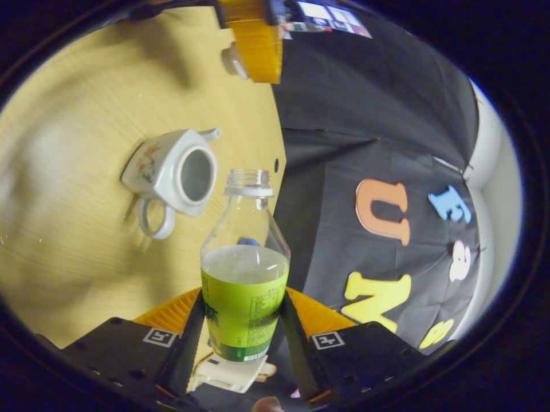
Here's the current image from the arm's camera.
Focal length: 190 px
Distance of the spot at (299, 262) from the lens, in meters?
About 0.616 m
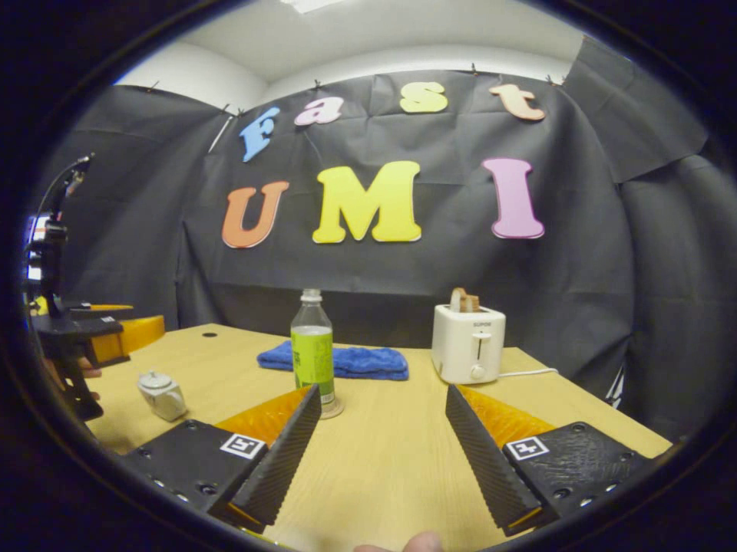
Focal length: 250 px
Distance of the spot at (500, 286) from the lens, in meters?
About 0.616 m
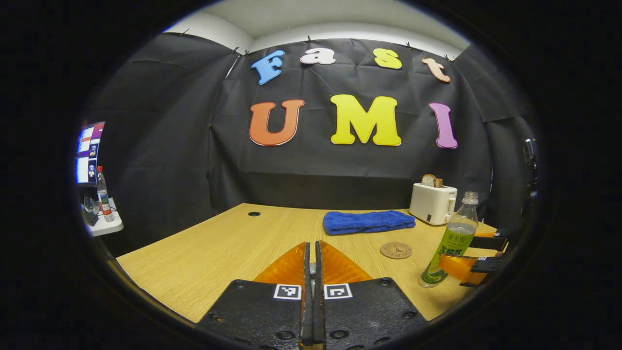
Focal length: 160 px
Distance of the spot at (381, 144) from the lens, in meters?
About 0.627 m
